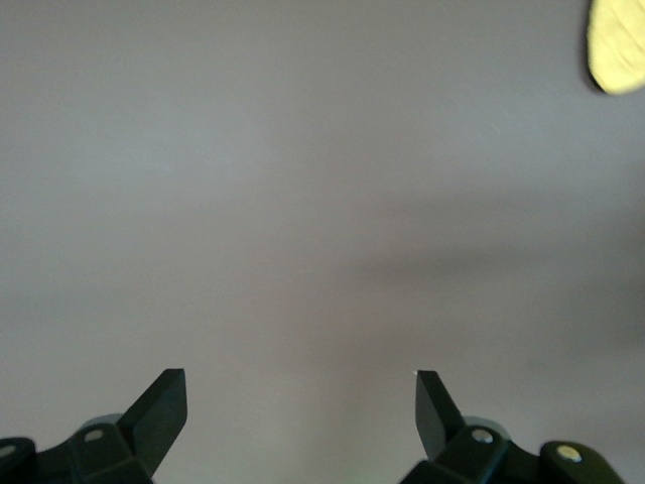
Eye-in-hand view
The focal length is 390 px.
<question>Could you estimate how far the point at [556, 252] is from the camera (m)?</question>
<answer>Roughly 0.596 metres.</answer>
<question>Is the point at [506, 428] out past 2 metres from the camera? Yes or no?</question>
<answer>No.</answer>
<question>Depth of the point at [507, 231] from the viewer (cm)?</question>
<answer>Roughly 58.6 centimetres.</answer>
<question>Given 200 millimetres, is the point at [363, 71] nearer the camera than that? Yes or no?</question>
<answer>No.</answer>
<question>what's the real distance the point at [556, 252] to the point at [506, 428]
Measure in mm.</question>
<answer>Roughly 303 millimetres.</answer>
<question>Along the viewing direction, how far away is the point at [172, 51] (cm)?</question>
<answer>Roughly 52.3 centimetres.</answer>
